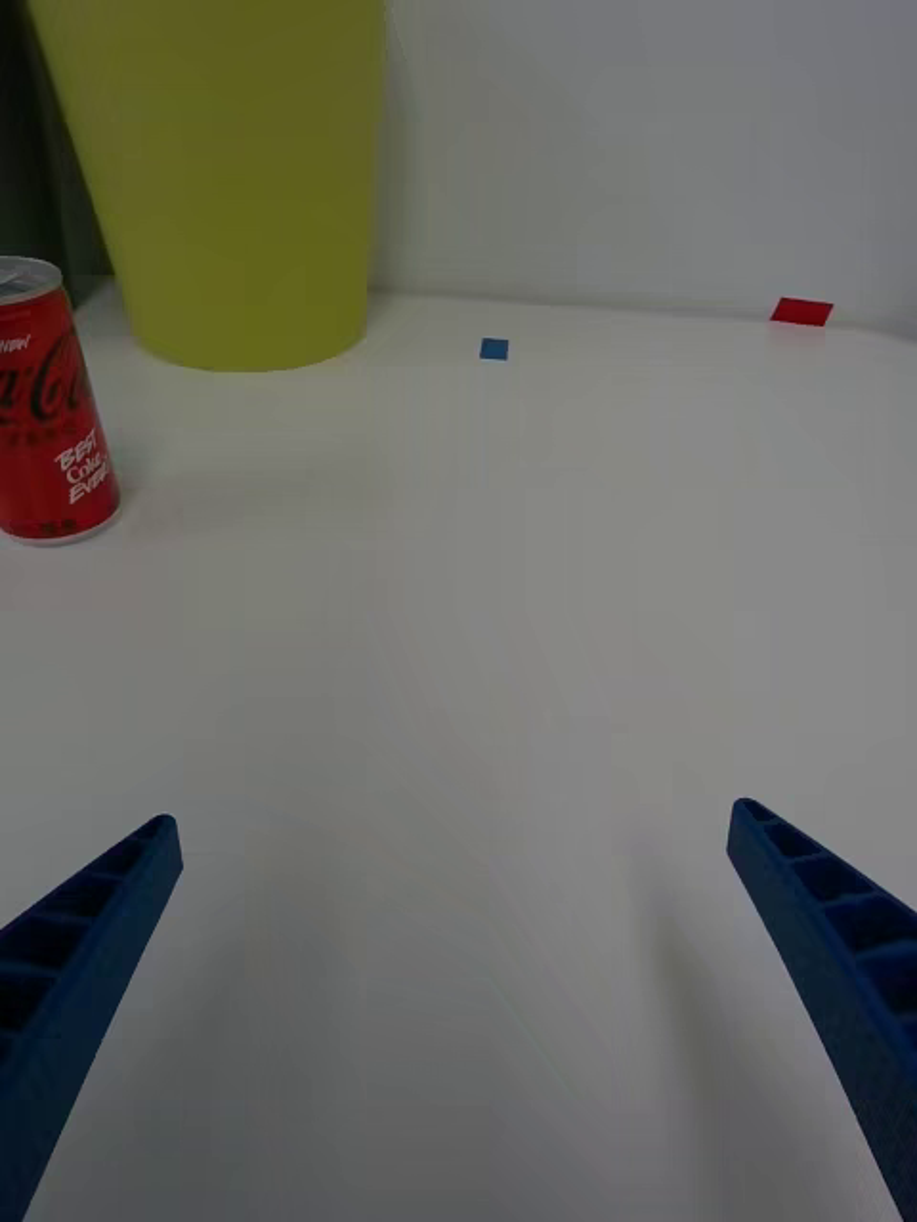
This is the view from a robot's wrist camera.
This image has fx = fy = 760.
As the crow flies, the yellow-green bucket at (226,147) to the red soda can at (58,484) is 209 mm.
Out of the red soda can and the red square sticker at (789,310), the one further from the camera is the red square sticker.
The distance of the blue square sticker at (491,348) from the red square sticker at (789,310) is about 273 mm.
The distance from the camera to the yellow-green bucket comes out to 382 mm.
